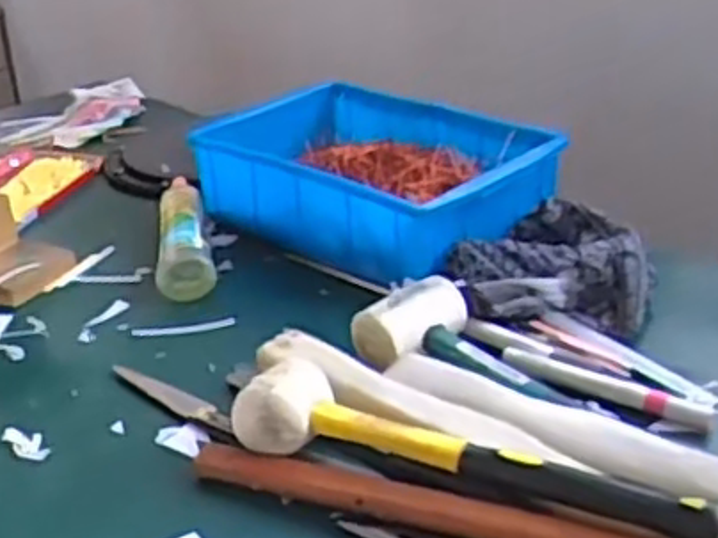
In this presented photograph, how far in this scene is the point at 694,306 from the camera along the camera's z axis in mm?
1281

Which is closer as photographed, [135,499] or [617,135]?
[135,499]

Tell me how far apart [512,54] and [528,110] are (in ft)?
0.27

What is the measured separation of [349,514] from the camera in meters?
0.61

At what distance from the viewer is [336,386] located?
2.213ft

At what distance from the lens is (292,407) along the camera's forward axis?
633 mm

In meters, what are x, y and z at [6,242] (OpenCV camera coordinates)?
(-0.319, -0.024, 0.926)

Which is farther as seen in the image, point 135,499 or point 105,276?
point 105,276

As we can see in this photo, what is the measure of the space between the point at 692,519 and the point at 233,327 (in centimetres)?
39.1

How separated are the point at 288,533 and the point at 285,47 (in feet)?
4.22

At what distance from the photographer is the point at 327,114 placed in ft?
3.47

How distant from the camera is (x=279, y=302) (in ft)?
2.79

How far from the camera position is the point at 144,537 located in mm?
595

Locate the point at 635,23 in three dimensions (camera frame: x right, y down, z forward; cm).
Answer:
(35.1, -31.3, 137.1)

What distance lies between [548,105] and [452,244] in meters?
0.70

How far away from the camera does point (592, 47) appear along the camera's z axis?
141.2cm

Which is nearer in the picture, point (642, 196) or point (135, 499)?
point (135, 499)

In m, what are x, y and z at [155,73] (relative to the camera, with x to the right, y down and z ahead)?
(-0.392, -0.377, 1.995)

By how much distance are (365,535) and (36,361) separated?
1.065 ft

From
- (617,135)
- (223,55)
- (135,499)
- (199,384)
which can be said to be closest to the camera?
(135,499)

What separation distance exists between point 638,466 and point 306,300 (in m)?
0.33

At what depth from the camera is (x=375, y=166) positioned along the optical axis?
0.92 m

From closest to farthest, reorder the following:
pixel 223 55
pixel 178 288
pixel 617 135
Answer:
pixel 178 288 → pixel 617 135 → pixel 223 55
